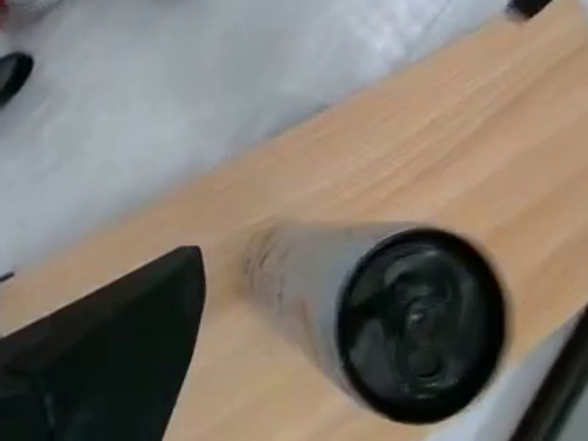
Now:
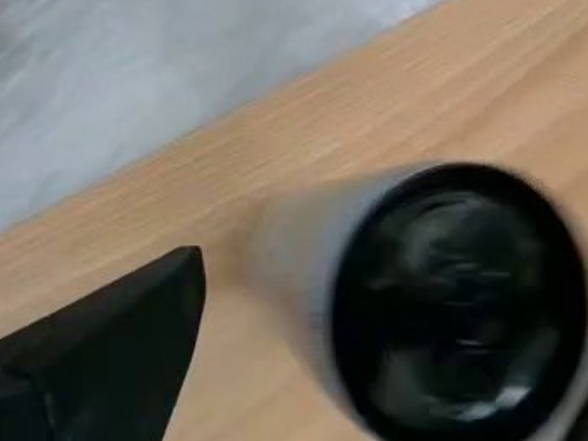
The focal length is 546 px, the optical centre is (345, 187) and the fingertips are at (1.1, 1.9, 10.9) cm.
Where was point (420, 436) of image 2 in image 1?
[397, 406]
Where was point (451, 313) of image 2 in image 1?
[414, 324]
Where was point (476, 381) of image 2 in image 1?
[429, 369]
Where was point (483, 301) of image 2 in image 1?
[434, 316]
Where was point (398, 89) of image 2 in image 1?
[378, 136]
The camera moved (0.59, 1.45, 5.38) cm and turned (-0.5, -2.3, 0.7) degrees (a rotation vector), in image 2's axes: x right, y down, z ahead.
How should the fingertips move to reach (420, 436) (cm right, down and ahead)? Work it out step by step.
Match in image 1: (397, 406)
Lens distortion: small
Corrected for the turn = (397, 406) rotated by (0.5, 2.3, -0.7) degrees = (422, 401)
Shift in y = 401 − 436 = -35 px
Pixels from centre = 401 − 187 = 214 px
Depth = (focal length × move down − pixels from centre × move ahead) / shift = (546 × 1.45 − 214 × 5.38) / (-35) = (791.7 − 1151.32) / (-35) = -359.62 / (-35) = 10.3 cm
Right of the camera = (x − centre x) × depth / focal length = (420 − 345) × 10.3 / 546 = 1.4 cm
Down from the camera = (y − centre y) × depth / focal length = (436 − 187) × 10.3 / 546 = 4.7 cm
Offset = (right, down, depth) − fingertips = (1.4, 4.7, 10.3) − (1.1, 1.9, 10.9) = (0.3, 2.8, -0.6) cm
If I closed now, would that point be between the fingertips? no
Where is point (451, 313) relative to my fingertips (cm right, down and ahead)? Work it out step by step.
Match in image 1: (414, 324)
Lens distortion: small, but there's too little parallax to triangulate reliably
Depth by eye ≈ 10.3 cm
Right of the camera = (x − centre x) × depth / focal length = (451 − 345) × 10.3 / 546 = 2.0 cm
Down from the camera = (y − centre y) × depth / focal length = (313 − 187) × 10.3 / 546 = 2.4 cm
Offset = (right, down, depth) − fingertips = (2.0, 2.4, 10.3) − (1.1, 1.9, 10.9) = (0.9, 0.5, -0.6) cm
If I closed now, would that point be between the fingertips? yes
